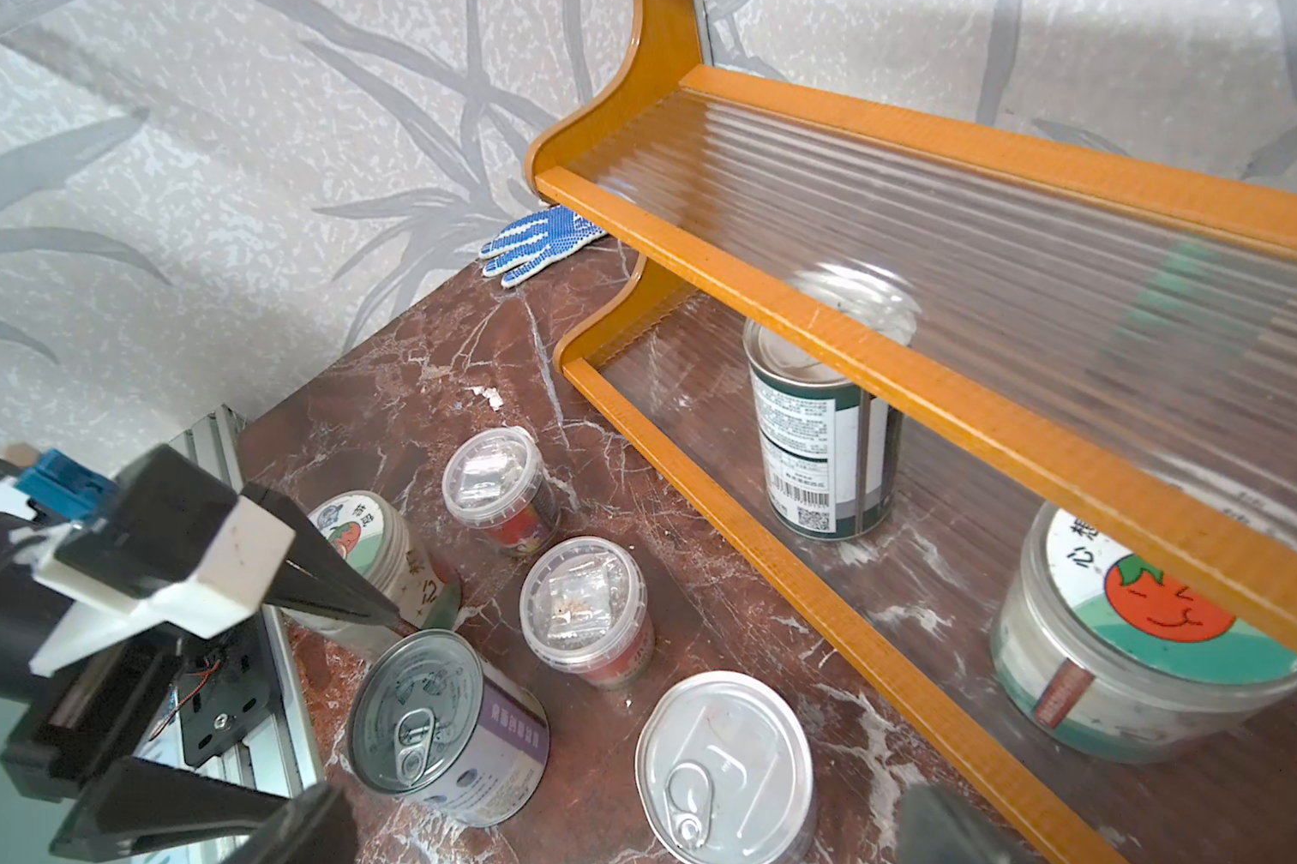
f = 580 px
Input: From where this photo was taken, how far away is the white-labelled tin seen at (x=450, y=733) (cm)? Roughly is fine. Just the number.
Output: 28
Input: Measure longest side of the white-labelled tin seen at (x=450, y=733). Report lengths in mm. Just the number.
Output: 106
